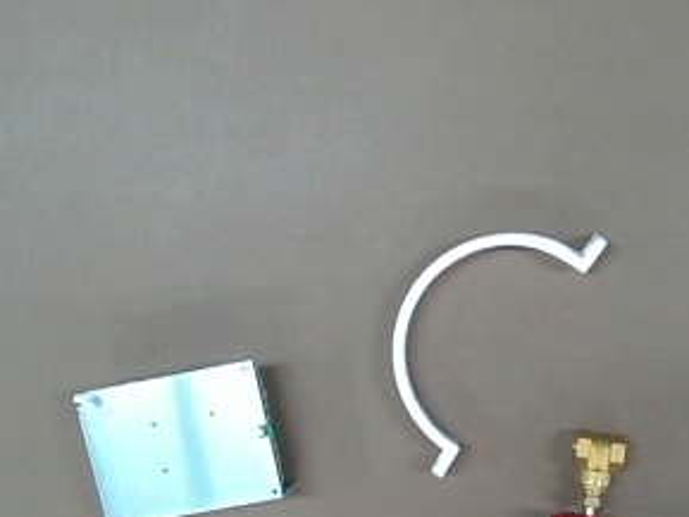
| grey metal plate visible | Yes. |
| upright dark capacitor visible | No. |
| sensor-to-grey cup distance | No grey cup visible. |
